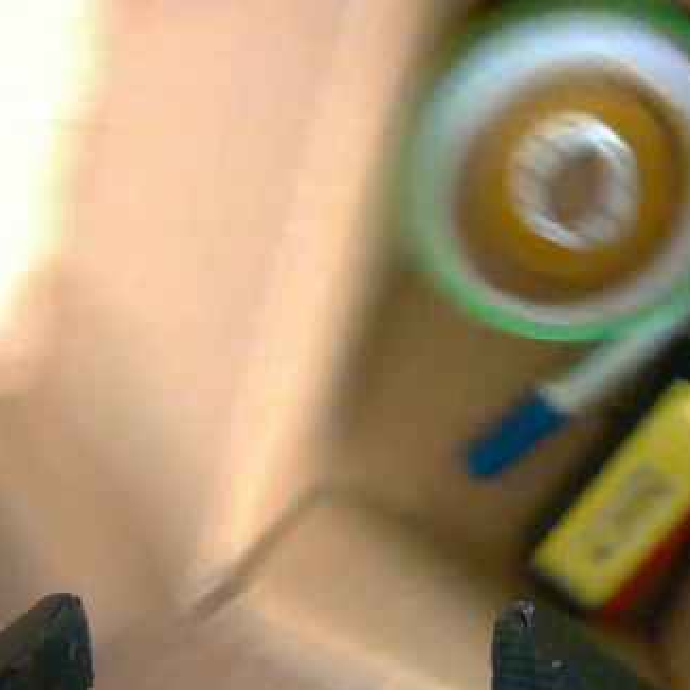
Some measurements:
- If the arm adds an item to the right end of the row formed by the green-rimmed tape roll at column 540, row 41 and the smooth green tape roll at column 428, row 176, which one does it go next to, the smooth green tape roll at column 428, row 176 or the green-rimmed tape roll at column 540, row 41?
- The green-rimmed tape roll
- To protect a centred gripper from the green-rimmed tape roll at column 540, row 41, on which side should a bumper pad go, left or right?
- Right
